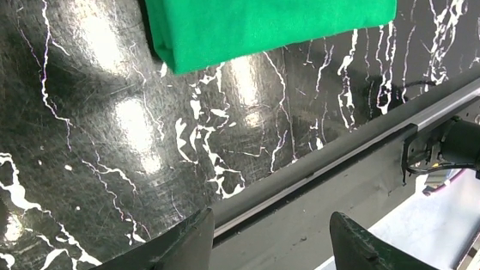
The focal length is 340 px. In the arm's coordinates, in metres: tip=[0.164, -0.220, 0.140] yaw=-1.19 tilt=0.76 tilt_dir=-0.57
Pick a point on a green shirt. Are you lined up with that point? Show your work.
Green shirt: at (266, 3)
Where the gripper would land, going straight down: (162, 136)
Error right in the image ~ 0.071 m
Error up in the image ~ 0.087 m
Image right, in the arm's axes = (cos(yaw), sin(yaw)) = (cos(-1.19), sin(-1.19)) = (0.372, -0.928)
Image up, in the arm's axes = (-sin(yaw), cos(yaw)) = (0.928, 0.372)
Move = error right * image right + error up * image up = 0.071 * (0.372, -0.928) + 0.087 * (0.928, 0.372) = (0.107, -0.034) m
Target = tip + move = (0.164, -0.220) + (0.107, -0.034) = (0.271, -0.254) m
Length of the move = sqrt(0.107**2 + (-0.034)**2) = 0.112 m
Lined up (within 0.02 m)? 0.112 >= 0.02, so no
